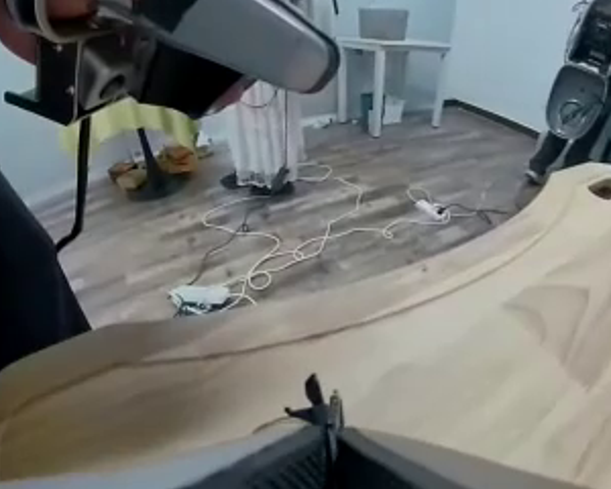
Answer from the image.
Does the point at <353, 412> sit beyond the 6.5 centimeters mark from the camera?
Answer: yes
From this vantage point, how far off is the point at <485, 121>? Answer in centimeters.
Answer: 302.9 centimeters
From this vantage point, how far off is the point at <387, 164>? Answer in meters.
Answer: 2.140 meters
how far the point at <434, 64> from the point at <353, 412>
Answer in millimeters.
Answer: 3509 millimeters
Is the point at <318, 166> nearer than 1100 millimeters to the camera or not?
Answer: no
